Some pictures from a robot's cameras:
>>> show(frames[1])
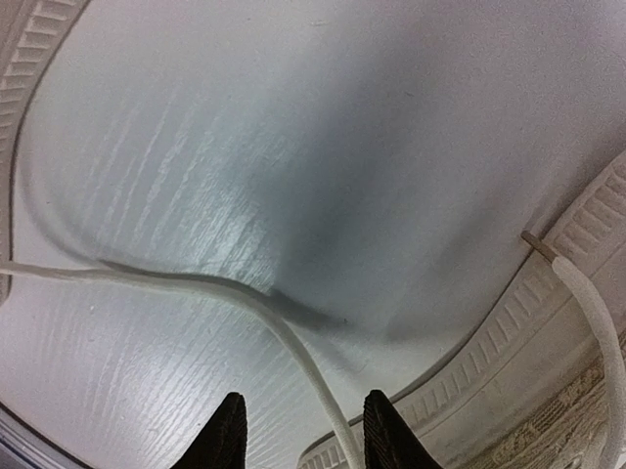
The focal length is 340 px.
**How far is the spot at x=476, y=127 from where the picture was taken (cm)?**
8.2 cm

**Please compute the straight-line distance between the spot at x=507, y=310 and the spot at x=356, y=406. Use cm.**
7.3 cm

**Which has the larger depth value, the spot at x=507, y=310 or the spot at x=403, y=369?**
The spot at x=403, y=369

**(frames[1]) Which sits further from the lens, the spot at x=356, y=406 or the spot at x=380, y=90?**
The spot at x=356, y=406

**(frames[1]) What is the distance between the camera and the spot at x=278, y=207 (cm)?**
9.5 cm

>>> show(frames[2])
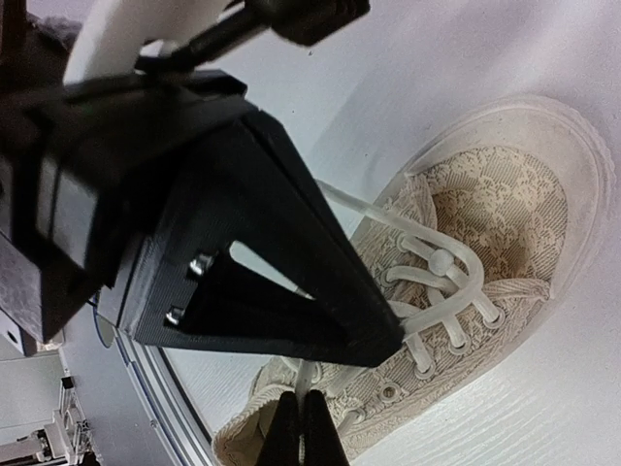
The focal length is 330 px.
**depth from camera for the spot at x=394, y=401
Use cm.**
11.4 cm

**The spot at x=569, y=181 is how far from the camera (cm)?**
9.1 cm

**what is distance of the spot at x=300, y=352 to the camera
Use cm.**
9.6 cm

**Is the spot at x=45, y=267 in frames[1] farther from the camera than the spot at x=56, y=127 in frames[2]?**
Yes

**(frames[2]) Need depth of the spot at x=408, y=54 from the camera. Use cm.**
17.7 cm

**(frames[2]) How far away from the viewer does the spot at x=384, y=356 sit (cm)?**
9.7 cm

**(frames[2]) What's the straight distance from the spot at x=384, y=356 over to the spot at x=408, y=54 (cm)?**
17.1 cm

